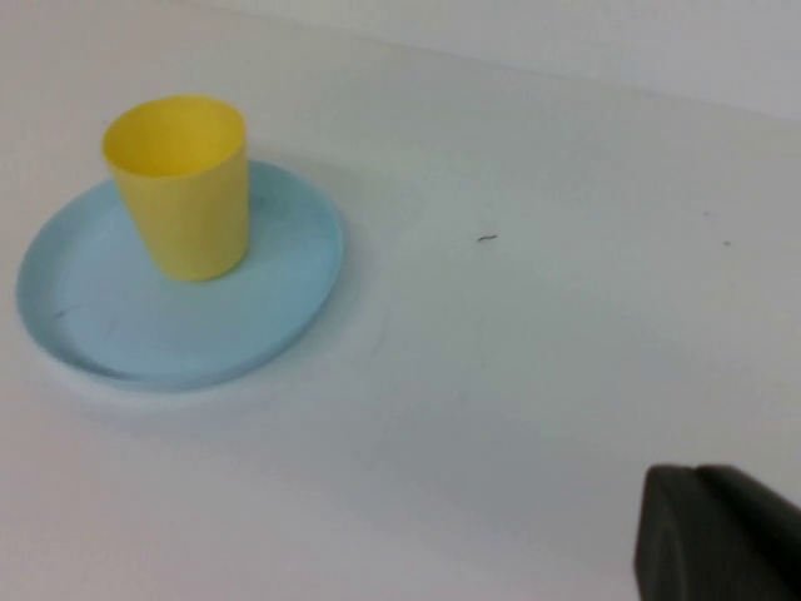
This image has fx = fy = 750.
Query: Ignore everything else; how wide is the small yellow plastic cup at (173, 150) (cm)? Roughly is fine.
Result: 7 centimetres
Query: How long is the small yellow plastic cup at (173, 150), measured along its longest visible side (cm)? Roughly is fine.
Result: 10 centimetres
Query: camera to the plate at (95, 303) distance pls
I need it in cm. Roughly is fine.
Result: 45 centimetres
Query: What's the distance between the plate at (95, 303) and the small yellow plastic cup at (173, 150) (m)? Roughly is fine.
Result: 0.10 metres
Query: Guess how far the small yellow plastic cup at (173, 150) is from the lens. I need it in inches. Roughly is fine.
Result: 17 inches
